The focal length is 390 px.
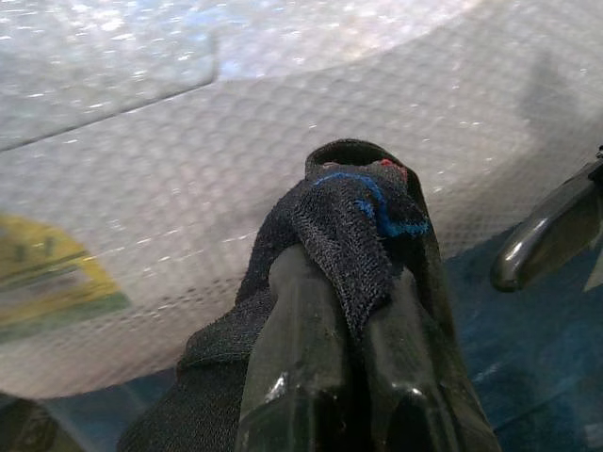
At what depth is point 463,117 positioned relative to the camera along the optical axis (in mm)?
201

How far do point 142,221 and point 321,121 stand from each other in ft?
0.323

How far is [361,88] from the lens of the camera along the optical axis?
17.5cm

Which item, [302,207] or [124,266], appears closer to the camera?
[302,207]

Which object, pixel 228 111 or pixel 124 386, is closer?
pixel 228 111

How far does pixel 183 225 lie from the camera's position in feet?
0.626

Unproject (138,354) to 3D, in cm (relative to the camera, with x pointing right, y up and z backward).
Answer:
(-10.4, -8.0, -23.8)

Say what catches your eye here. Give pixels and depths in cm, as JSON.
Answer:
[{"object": "dark sock", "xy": [349, 227], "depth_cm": 7.5}]

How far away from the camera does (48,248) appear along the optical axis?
0.179 meters

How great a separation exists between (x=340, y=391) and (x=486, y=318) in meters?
0.310

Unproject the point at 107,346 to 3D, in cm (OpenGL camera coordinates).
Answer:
(-11.8, -7.2, -22.7)

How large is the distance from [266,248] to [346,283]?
3.7 centimetres

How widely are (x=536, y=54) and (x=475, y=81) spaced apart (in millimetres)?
39

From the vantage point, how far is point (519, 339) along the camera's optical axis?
0.346m

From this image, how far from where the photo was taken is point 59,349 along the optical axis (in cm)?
22.0

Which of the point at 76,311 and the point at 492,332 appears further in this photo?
the point at 492,332

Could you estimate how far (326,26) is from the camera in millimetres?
160

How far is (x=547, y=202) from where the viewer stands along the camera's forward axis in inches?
7.33
